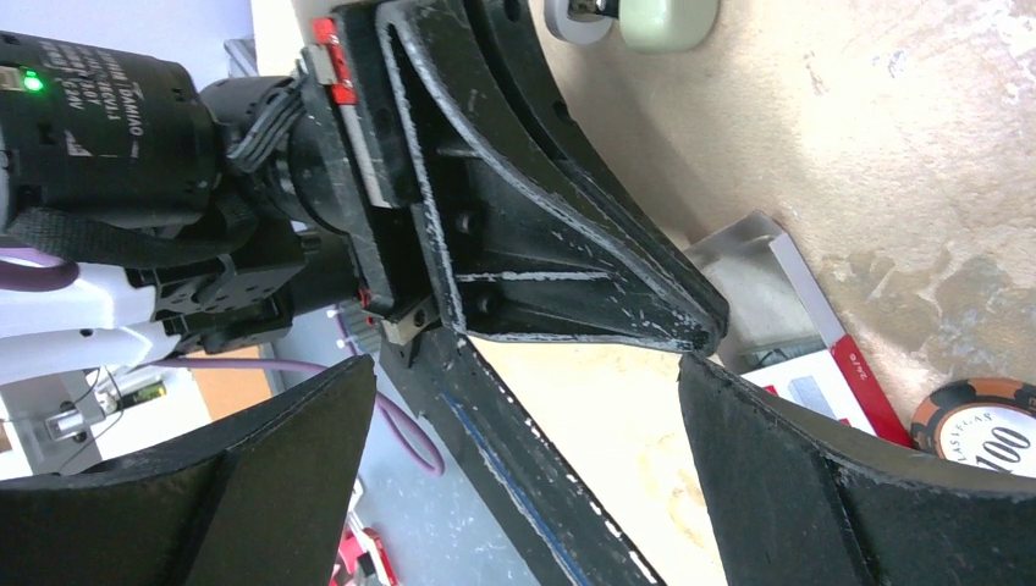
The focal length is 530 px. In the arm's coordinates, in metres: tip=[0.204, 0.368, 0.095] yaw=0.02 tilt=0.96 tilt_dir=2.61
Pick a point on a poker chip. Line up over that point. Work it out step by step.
Poker chip: pixel (973, 426)
Going straight down, the gripper lands at: (697, 317)
Gap right in the image ≈ 0.086 m
Gap up in the image ≈ -0.004 m
Image right, in the arm's axes = (cos(yaw), sin(yaw)) = (cos(0.02), sin(0.02)) = (1.000, 0.020)
Image up, in the arm's axes = (-sin(yaw), cos(yaw)) = (-0.020, 1.000)
Move = gap right · image right + gap up · image up = 0.086 · (1.000, 0.020) + (-0.004) · (-0.020, 1.000) = (0.086, -0.002) m
New position = tip + move = (0.204, 0.368) + (0.086, -0.002) = (0.290, 0.366) m
Distance to move = √(0.086² + (-0.002)²) = 0.086 m
Lined up to begin with (within 0.02 m)? 0.086 ≥ 0.02, so no
